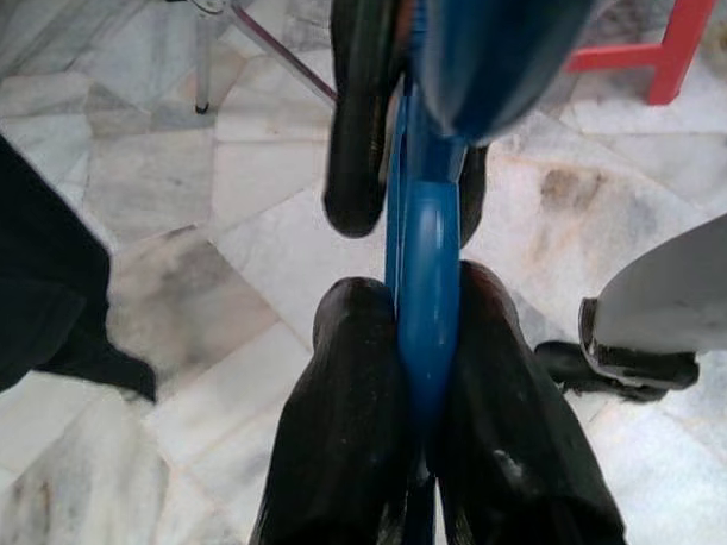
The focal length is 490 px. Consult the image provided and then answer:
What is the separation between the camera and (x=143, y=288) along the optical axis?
961mm

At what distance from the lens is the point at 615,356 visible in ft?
1.32

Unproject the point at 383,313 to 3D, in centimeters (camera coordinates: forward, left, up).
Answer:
(7.9, -0.3, -0.7)

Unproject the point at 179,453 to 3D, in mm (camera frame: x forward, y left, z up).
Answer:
(837, 315, -310)

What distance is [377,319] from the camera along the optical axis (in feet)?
0.25

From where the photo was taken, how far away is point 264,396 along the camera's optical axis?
83.7cm

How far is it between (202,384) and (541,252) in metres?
0.63

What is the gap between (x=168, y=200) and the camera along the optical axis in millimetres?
1017

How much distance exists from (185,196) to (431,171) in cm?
102.4

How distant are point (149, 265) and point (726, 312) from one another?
947 mm

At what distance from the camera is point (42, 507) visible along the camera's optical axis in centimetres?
86.0

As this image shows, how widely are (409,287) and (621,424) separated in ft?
2.51

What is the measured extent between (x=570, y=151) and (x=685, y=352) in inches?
23.14

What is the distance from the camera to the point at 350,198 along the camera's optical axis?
0.373ft

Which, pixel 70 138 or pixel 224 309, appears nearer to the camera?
pixel 224 309

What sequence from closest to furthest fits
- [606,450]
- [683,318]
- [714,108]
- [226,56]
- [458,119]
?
1. [458,119]
2. [683,318]
3. [606,450]
4. [714,108]
5. [226,56]

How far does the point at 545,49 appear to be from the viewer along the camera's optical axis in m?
0.06

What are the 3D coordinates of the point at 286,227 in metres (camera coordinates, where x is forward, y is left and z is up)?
(0.937, 0.148, 0.086)

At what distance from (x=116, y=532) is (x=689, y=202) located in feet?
3.62

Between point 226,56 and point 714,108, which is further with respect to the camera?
point 226,56

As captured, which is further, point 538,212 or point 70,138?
point 70,138

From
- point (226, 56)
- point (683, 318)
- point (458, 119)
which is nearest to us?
point (458, 119)

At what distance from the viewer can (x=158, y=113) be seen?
110.2cm
